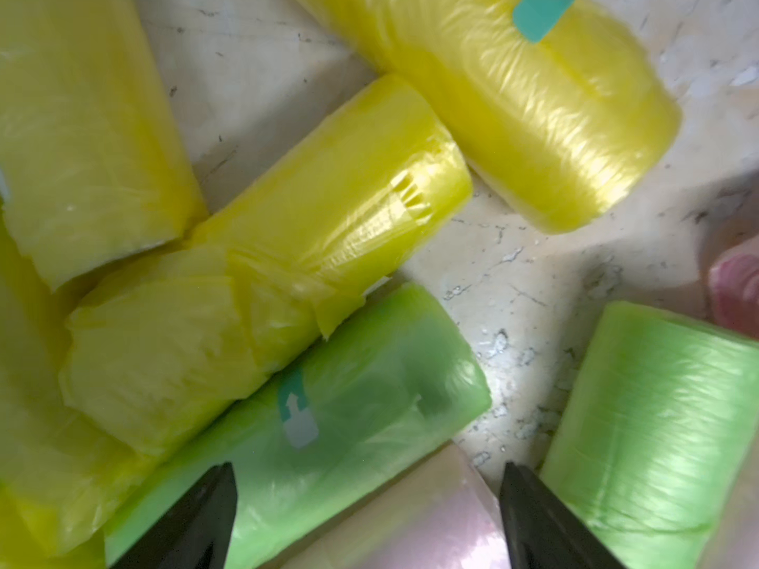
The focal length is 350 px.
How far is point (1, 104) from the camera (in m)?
0.09
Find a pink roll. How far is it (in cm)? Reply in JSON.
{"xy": [424, 542], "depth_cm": 11.7}
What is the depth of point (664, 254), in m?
0.14
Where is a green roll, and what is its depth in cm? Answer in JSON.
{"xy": [675, 383], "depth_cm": 10.6}
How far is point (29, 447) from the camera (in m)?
0.11
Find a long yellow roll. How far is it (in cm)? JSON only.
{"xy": [204, 318], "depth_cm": 9.7}
